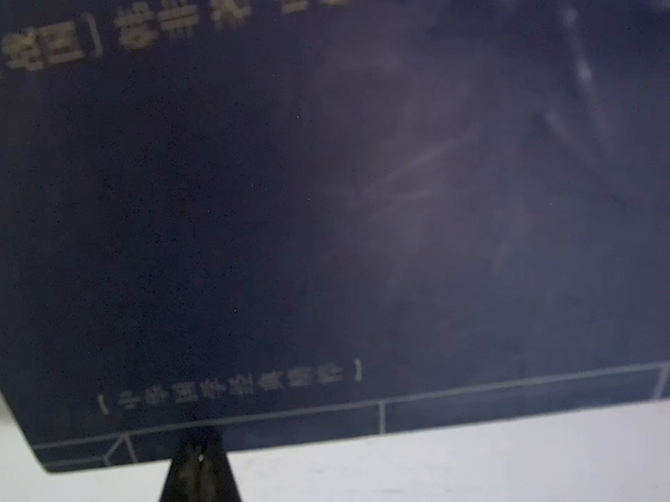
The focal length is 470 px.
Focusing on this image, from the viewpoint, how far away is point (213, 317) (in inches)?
3.01

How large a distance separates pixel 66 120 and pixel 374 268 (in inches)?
1.96

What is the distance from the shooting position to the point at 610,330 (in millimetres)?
94

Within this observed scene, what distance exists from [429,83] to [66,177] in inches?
1.94

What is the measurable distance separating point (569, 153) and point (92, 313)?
7.3cm

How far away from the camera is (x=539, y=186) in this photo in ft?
0.24

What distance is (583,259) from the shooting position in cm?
8.4

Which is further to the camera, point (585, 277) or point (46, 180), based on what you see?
point (585, 277)

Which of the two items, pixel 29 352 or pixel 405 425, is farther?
pixel 405 425

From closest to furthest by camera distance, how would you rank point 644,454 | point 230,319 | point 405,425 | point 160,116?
point 160,116 → point 230,319 → point 405,425 → point 644,454

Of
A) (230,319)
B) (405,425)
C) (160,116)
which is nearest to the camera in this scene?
(160,116)

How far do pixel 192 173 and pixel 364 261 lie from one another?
29 mm

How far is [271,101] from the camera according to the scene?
0.194ft

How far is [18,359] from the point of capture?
0.07m

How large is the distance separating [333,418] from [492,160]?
0.171ft

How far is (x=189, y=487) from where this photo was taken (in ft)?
0.26

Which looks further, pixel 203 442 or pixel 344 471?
pixel 344 471

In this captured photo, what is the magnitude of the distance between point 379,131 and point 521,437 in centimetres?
8.4

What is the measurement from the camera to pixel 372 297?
3.17 inches

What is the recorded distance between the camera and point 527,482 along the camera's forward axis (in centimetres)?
13.1

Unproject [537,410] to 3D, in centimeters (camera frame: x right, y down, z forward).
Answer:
(3.4, 2.7, 10.3)

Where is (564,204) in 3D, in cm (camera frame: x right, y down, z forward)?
(3.0, -0.7, 7.7)

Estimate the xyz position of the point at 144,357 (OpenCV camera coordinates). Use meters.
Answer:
(-0.033, 0.018, 0.078)
